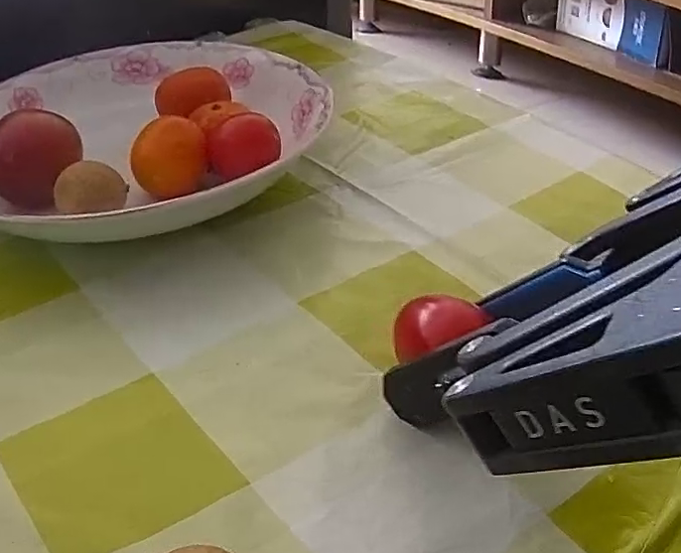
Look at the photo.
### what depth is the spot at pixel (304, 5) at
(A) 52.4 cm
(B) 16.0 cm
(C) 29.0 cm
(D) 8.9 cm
A

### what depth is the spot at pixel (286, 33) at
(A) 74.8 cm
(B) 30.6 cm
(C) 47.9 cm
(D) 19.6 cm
C

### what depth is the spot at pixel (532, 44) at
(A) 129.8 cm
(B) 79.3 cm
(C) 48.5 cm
A

